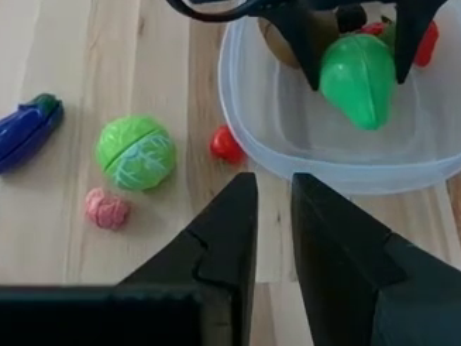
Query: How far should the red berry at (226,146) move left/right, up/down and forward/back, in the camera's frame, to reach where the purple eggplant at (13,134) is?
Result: 14.7 cm to the left, 0.8 cm up and 0.0 cm forward
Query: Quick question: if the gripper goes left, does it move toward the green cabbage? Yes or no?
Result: Yes
